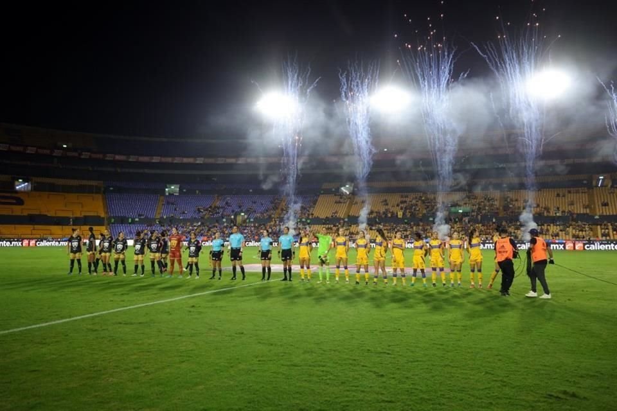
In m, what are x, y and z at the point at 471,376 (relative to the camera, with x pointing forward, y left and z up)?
(5.86, -2.20, -2.32)

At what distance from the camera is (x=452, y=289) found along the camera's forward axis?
15047 millimetres

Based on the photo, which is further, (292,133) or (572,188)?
(292,133)

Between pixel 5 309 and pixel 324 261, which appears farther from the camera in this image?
pixel 324 261

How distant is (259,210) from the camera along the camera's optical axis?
68688 mm

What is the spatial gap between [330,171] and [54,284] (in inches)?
2296

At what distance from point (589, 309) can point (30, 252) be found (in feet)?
142

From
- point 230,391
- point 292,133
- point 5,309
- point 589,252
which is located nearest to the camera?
point 230,391

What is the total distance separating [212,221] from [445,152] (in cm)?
3680

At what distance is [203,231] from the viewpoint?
61375mm

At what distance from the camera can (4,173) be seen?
6031 centimetres

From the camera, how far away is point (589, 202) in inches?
2151

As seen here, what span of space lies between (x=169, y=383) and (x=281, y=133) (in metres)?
71.1

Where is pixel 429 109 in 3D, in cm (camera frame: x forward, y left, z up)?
(4878, -1363, 1081)

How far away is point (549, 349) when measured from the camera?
7.33 metres

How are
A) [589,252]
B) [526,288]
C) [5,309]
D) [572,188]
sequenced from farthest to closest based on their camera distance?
[572,188]
[589,252]
[526,288]
[5,309]

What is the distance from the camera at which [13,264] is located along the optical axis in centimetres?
2566

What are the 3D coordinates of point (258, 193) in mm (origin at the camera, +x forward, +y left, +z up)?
(73500, 8552, 2015)

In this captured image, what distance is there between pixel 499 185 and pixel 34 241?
61135mm

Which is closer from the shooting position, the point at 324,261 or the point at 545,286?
the point at 545,286

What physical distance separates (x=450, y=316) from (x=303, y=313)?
349cm

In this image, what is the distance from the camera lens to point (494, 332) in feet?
27.9

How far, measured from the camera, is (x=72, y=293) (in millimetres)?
14188
